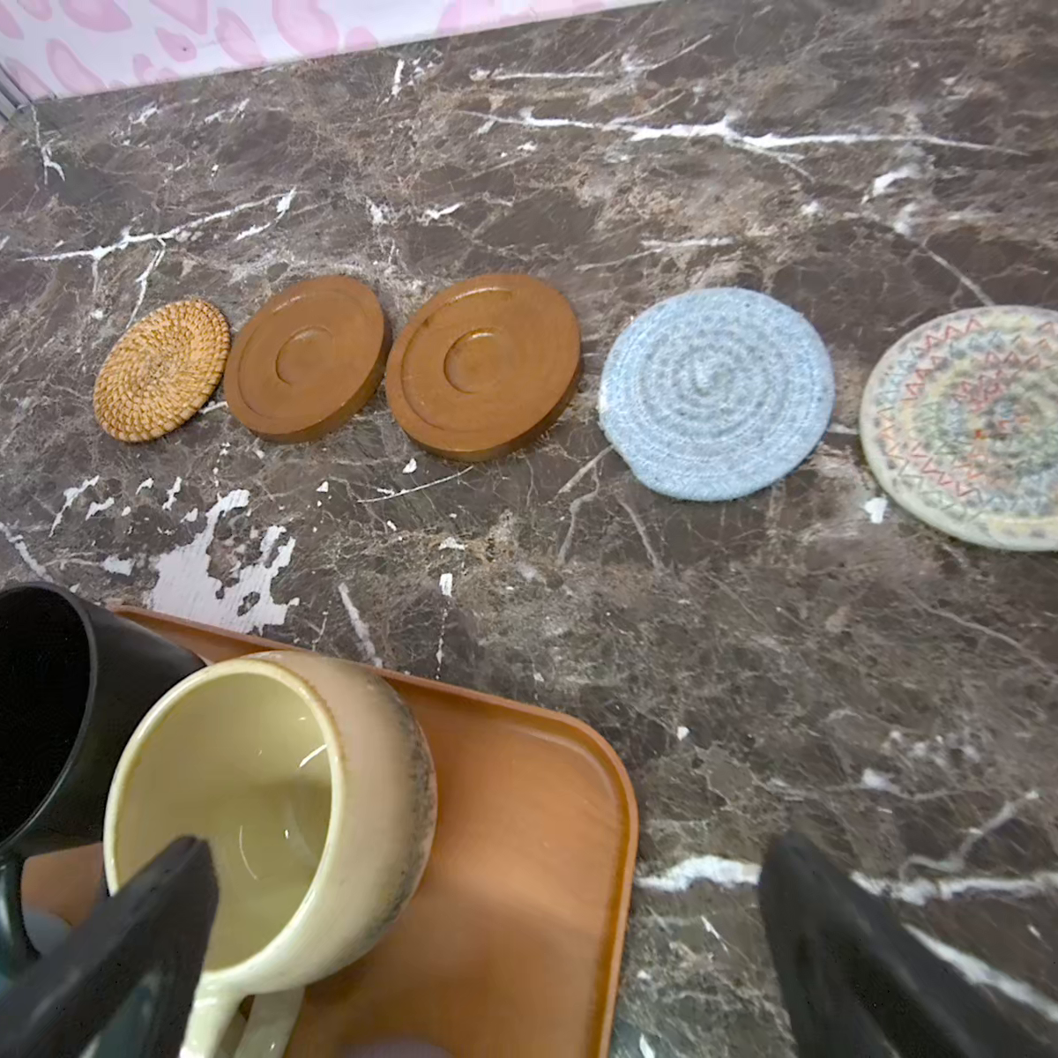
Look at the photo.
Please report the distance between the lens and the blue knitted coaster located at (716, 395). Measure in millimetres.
Roughly 279 mm from the viewpoint.

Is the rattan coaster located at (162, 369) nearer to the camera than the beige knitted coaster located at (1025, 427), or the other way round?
Going with the beige knitted coaster.

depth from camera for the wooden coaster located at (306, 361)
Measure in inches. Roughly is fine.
Around 14 in.

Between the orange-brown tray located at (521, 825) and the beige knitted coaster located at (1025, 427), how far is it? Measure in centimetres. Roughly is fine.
About 25 cm.

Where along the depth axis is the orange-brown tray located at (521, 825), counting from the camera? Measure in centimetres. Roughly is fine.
24 cm.

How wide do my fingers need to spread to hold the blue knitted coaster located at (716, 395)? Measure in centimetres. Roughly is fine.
11 cm

